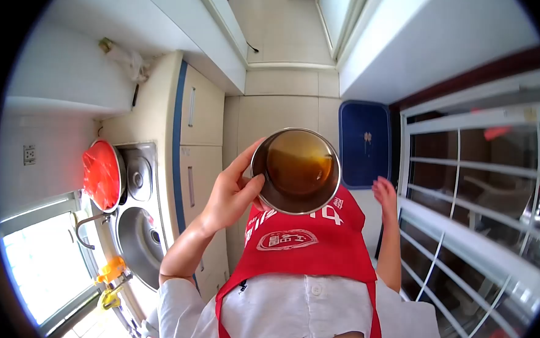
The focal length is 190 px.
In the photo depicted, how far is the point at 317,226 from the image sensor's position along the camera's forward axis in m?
0.372

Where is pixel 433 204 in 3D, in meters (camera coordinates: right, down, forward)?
(1.227, 0.262, 1.006)

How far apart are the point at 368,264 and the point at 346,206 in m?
0.319

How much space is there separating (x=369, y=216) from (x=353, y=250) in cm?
107.9

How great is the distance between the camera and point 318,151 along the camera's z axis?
305 mm

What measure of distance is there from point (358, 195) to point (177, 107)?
4.118ft

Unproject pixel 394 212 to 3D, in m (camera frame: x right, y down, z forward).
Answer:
(0.337, 0.118, 0.421)

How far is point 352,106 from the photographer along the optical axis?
4.208 feet

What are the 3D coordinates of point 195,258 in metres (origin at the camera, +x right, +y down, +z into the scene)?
(-0.138, 0.160, 0.295)

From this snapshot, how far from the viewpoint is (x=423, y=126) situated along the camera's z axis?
1.157 meters

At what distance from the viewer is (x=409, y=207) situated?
111.2cm

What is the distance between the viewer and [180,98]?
2.342ft

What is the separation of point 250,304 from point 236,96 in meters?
1.388

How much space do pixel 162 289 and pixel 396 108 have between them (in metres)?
1.696

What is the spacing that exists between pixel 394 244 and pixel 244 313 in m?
0.418

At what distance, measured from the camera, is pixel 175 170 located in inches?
28.54

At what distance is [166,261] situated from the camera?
289 mm

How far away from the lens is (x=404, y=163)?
1195mm
